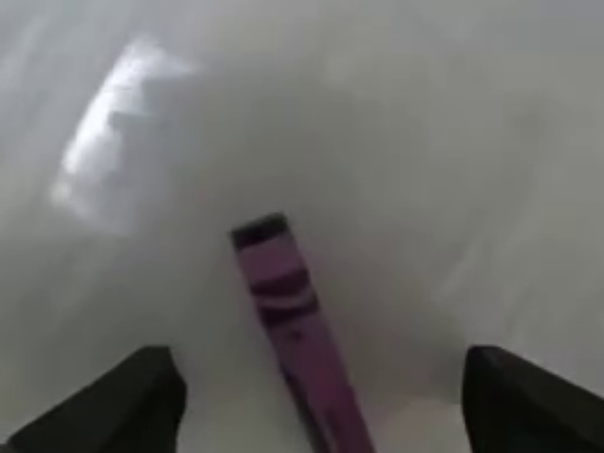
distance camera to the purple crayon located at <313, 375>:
0.10 m
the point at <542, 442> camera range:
0.08 m
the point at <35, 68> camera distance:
0.09 m
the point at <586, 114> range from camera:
0.10 m
